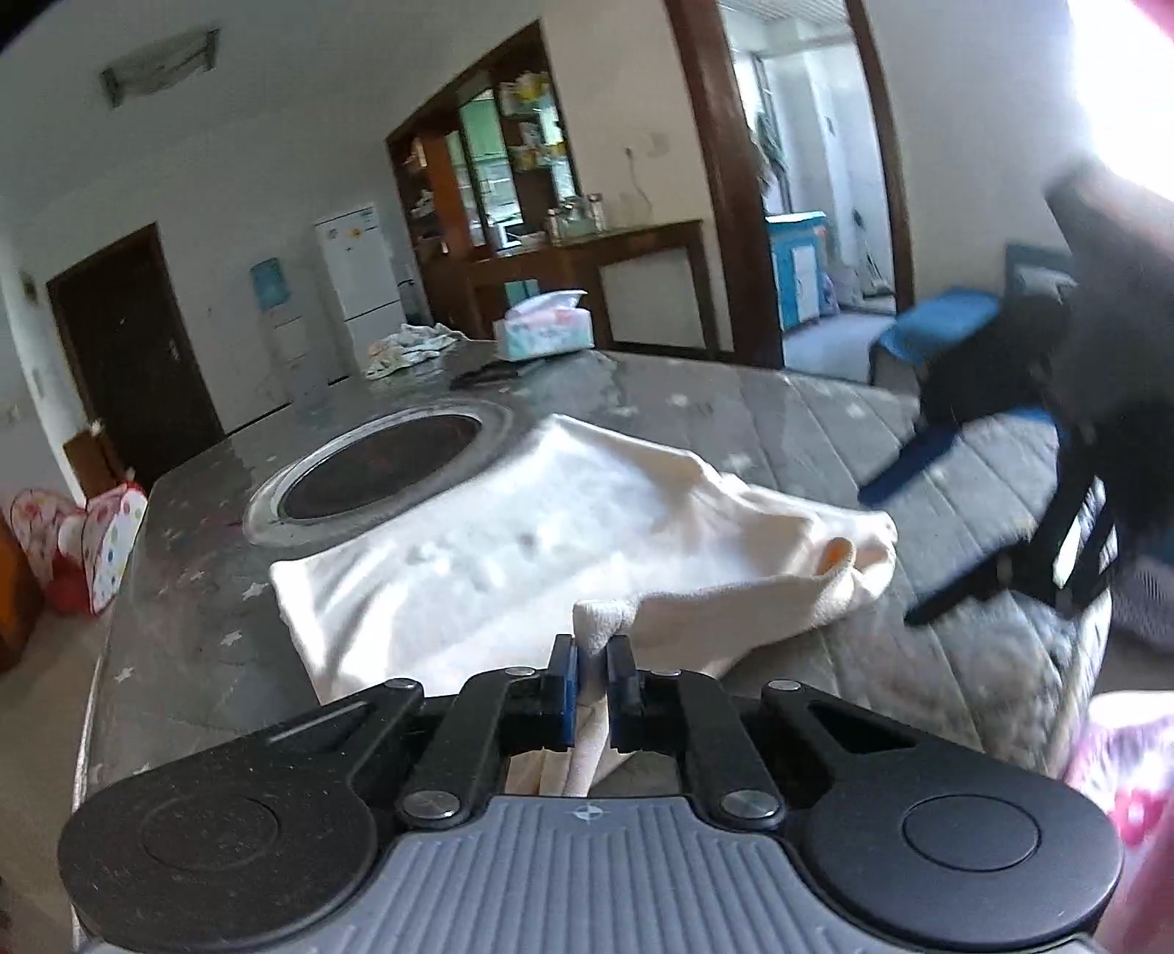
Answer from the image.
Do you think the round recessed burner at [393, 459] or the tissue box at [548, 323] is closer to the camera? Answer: The round recessed burner
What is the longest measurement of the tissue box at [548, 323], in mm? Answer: Around 132 millimeters
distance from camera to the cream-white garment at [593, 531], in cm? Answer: Around 32.6 centimeters
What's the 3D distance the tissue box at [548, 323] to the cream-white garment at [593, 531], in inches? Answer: Around 18.1 inches
